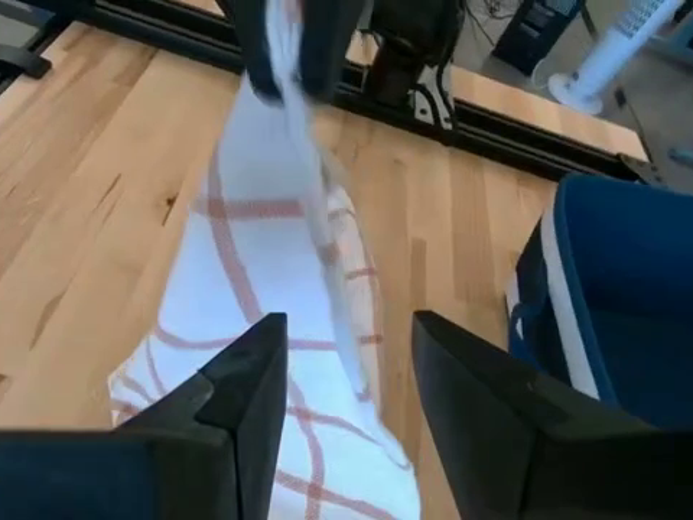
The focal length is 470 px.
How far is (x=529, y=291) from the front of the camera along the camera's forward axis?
1.252 ft

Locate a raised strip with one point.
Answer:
(305, 188)

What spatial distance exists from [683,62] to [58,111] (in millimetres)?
3866

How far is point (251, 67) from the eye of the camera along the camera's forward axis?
92mm

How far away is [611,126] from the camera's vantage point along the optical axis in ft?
2.40

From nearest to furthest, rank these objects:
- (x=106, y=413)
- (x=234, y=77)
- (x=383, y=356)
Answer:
(x=106, y=413) < (x=383, y=356) < (x=234, y=77)

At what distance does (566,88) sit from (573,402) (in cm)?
270.2

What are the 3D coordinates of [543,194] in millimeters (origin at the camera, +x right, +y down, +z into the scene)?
(232, -78, 579)

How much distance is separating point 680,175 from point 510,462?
109.65 inches

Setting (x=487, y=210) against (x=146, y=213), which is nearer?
(x=146, y=213)

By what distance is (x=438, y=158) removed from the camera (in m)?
0.55

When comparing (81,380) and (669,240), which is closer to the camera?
(81,380)

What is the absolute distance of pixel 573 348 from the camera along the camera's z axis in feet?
0.97

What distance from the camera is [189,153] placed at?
17.08 inches

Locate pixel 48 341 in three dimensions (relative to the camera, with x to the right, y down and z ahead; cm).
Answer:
(-20.0, 5.5, 29.6)

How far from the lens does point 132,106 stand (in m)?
0.45

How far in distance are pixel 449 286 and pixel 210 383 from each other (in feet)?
1.29

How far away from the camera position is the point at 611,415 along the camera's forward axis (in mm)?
66
